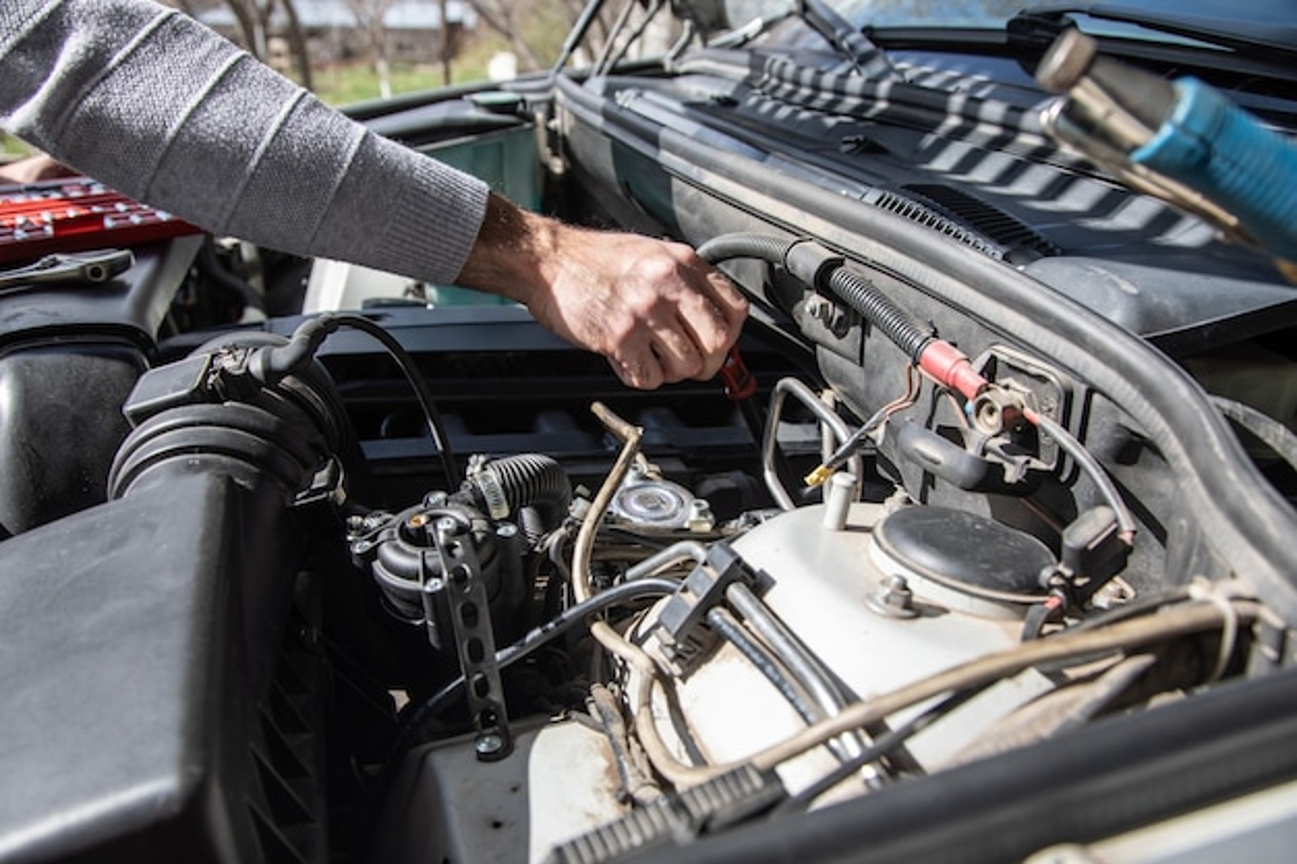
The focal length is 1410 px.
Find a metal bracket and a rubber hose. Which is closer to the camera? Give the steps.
Metal bracket: pixel (473, 641), depth: about 79.3 cm
Rubber hose: pixel (525, 487), depth: about 89.5 cm
Compare the depths: 79.3 < 89.5
Answer: metal bracket
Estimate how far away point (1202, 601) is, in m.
0.660
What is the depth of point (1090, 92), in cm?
60.7
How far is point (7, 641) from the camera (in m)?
0.699
